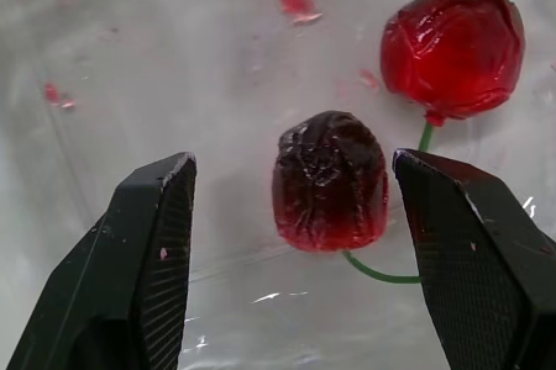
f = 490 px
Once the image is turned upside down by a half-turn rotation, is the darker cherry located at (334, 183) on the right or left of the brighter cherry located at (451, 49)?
right

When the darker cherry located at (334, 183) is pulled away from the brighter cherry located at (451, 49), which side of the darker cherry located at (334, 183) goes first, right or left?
left

